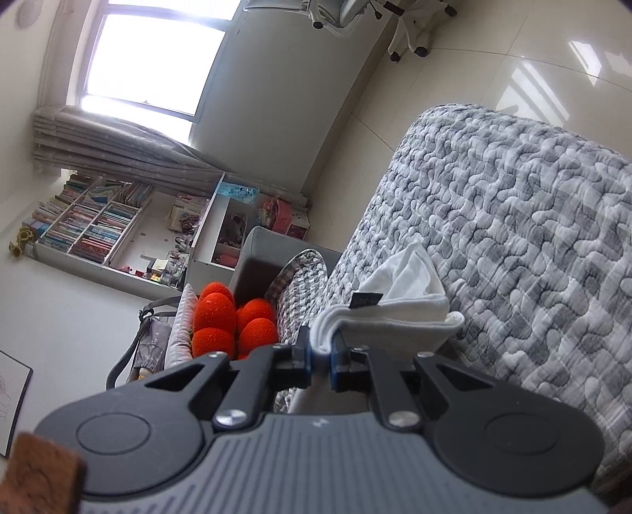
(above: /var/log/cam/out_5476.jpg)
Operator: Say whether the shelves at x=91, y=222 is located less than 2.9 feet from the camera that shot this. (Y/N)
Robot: N
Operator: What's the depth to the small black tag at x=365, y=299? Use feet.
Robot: About 0.5 feet from the camera.
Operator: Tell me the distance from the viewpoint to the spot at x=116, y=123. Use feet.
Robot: Around 5.4 feet.
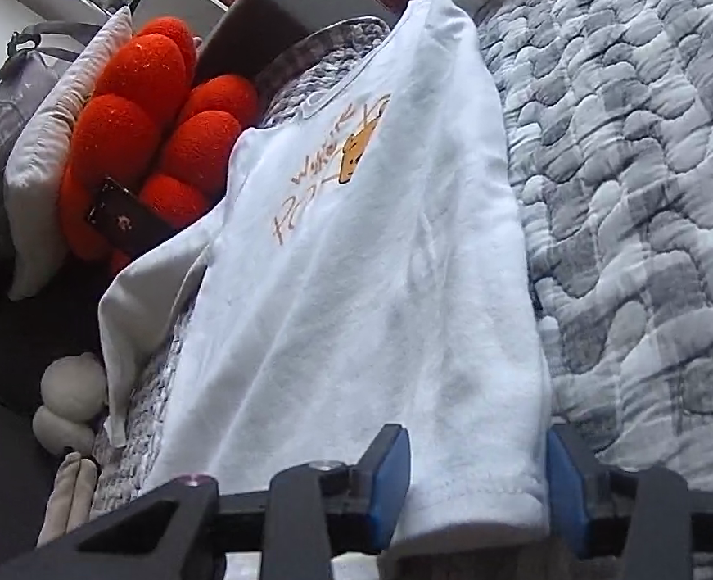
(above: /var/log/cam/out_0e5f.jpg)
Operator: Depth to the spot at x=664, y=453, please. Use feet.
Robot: 0.4 feet, roughly.
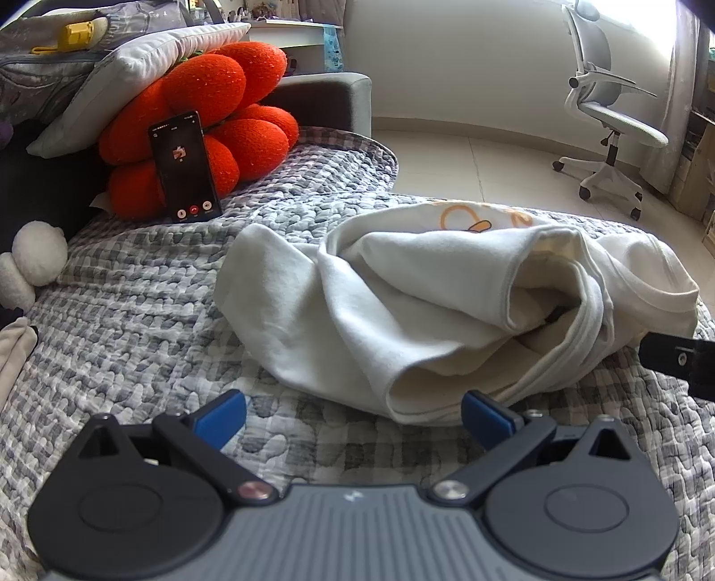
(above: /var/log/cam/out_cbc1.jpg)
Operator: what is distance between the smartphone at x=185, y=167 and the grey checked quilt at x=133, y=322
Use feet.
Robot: Looks like 0.7 feet.
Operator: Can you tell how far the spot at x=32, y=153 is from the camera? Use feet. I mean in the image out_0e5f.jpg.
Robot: Close to 2.4 feet.
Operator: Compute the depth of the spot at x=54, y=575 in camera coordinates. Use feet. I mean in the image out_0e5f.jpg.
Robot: 0.2 feet from the camera.
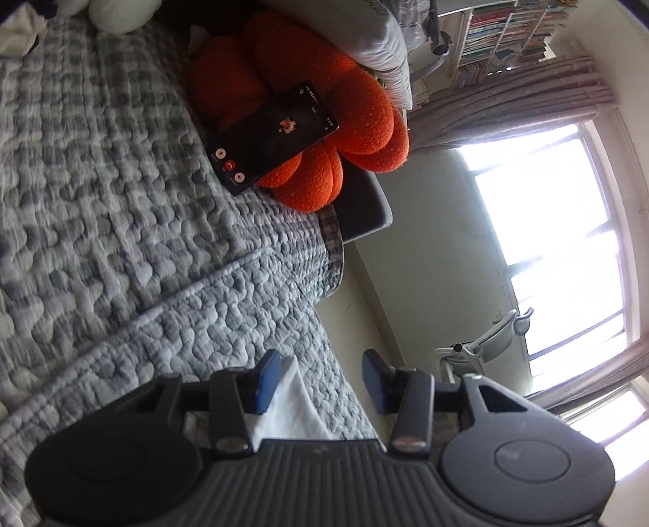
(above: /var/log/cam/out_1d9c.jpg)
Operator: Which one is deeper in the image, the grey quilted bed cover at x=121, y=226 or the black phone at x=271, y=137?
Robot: My answer is the black phone.
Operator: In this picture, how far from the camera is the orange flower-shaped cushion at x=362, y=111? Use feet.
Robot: Its depth is about 1.1 feet.
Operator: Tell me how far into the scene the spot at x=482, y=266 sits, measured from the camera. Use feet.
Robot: Around 6.5 feet.
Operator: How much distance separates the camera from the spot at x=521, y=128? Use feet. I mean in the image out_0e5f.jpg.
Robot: About 0.8 feet from the camera.
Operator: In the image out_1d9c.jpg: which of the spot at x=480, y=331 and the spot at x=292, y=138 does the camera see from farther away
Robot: The spot at x=480, y=331 is further.
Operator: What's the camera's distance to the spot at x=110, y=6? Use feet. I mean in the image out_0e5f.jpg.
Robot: I'd estimate 4.8 feet.
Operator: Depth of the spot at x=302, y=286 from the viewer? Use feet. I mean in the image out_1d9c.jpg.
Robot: 1.7 feet or so.
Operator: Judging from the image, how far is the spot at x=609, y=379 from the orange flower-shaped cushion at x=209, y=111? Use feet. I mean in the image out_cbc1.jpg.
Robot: Close to 1.9 feet.
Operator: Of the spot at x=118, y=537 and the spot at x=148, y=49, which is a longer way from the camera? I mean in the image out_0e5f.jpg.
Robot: Probably the spot at x=148, y=49.
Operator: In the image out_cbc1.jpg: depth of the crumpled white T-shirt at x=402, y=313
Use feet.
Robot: That's 0.7 feet.
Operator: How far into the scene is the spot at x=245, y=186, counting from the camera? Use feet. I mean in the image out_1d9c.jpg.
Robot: Roughly 1.2 feet from the viewpoint.
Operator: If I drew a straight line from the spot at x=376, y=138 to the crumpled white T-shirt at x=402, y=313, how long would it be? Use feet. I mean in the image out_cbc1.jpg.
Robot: I'd say 6.3 feet.
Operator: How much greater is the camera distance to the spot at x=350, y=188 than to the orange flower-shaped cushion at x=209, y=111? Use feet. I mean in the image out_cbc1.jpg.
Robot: 0.5 feet farther.
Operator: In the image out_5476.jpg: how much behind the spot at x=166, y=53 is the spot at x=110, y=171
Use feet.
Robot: 0.9 feet.
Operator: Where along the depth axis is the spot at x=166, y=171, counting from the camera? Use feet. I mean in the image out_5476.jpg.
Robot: Approximately 6.4 feet.
